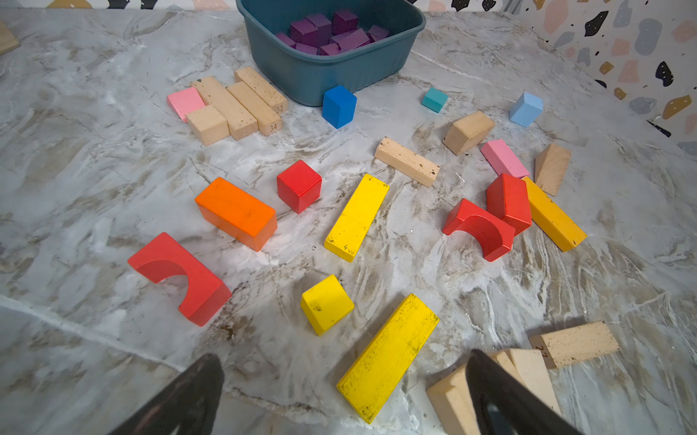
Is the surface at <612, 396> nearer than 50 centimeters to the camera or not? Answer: yes
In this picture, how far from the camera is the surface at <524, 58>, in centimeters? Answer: Looks like 51.1 centimeters.
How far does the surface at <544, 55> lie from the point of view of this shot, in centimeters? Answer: The depth is 53.8 centimeters.
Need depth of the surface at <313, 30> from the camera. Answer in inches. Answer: Looks like 13.5 inches.
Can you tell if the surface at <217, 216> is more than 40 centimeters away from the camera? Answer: no
